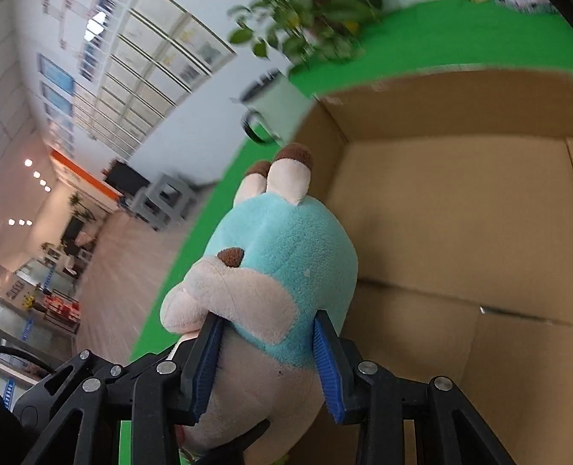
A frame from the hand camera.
(1) which of point (383, 229) and point (223, 277) does the camera see from farther away
1. point (383, 229)
2. point (223, 277)
Solution: 1.
(2) i need the depth for point (148, 247)
1. 110.4 in
2. 59.7 in
Solution: 1.
(3) Checking: how far is point (89, 110) from my camera right now?
1. 234.1 in
2. 131.7 in
3. 415.9 in
4. 74.1 in
Solution: 4.
(4) Is point (353, 198) or point (292, 319) the nearer one?
1. point (292, 319)
2. point (353, 198)
Solution: 1.
(5) I want to know how far point (378, 49) is from the camera.
1. 127.0 in
2. 32.1 in
3. 63.9 in
4. 16.2 in
Solution: 4.
